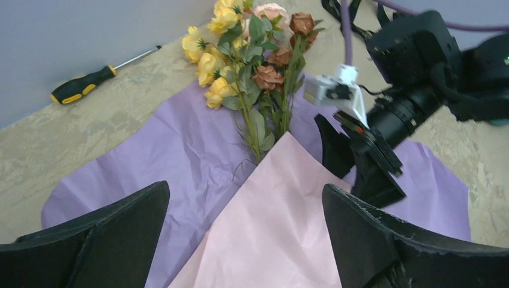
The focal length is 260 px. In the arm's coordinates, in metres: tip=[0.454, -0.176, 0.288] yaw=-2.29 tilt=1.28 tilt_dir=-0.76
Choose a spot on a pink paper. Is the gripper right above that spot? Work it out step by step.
Pink paper: at (264, 249)
Where the gripper would land: (227, 234)
Gap right in the image ≈ 0.056 m
Gap up in the image ≈ -0.019 m
Image right, in the arm's axes = (cos(yaw), sin(yaw)) = (cos(-2.29), sin(-2.29)) = (-0.659, -0.752)
Image up, in the arm's axes = (-sin(yaw), cos(yaw)) = (0.752, -0.659)
Move = gap right × image right + gap up × image up = 0.056 × (-0.659, -0.752) + (-0.019) × (0.752, -0.659) = (-0.051, -0.030) m
New position = tip + move = (0.454, -0.176) + (-0.051, -0.030) = (0.403, -0.206) m
Length of the move = √((-0.051)² + (-0.030)²) = 0.059 m
Lined up (within 0.02 m)? 0.059 ≥ 0.02, so no
